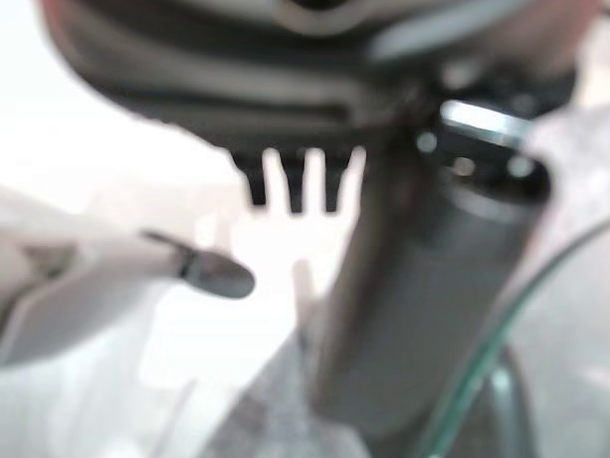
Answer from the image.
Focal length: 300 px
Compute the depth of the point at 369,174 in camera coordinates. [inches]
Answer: Around 2.7 inches
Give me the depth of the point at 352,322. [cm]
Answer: Around 8.4 centimeters
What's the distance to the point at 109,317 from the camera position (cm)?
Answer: Around 19.8 centimeters
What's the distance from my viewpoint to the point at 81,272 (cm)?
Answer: Around 17.3 centimeters
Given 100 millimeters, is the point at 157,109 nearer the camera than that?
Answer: Yes
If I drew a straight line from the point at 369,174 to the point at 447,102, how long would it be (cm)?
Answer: Around 2.3 centimeters
